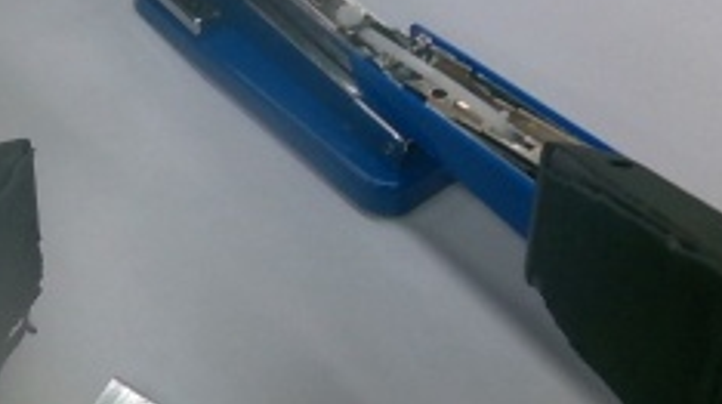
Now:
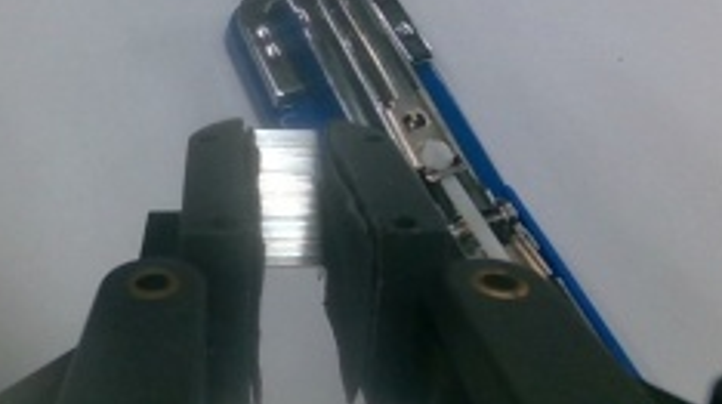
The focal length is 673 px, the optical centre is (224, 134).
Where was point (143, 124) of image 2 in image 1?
[77, 82]
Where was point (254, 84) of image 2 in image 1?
[171, 26]
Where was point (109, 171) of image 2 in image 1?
[54, 123]
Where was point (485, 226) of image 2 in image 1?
[407, 53]
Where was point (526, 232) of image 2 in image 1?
[441, 50]
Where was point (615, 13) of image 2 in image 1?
out of view
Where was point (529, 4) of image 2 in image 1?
out of view
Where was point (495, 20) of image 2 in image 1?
out of view
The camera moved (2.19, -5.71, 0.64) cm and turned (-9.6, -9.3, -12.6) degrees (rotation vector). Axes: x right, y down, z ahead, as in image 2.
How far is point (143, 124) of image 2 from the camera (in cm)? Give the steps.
In image 1: (77, 82)
Lens distortion: small
Without the rotation = (77, 82) rotated by (9.6, 9.3, 12.6) degrees = (213, -51)
Disparity in y = -51 - 124 = -175 px
Pixels from centre = -51 - 134 = -185 px
Depth = (focal length * move down - pixels from centre * move ahead) / disparity = (673 * (-5.71) - (-185) * 0.64) / (-175) = (-3842.83 - (-118.4)) / (-175) = -3724.43 / (-175) = 21.3 cm
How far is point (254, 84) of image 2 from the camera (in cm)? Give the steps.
In image 1: (171, 26)
Lens distortion: small
Without the rotation = (171, 26) rotated by (9.6, 9.3, 12.6) degrees = (319, -91)
Disparity in y = -91 - 84 = -175 px
Pixels from centre = -91 - 134 = -225 px
Depth = (focal length * move down - pixels from centre * move ahead) / disparity = (673 * (-5.71) - (-225) * 0.64) / (-175) = (-3842.83 - (-144)) / (-175) = -3698.83 / (-175) = 21.1 cm
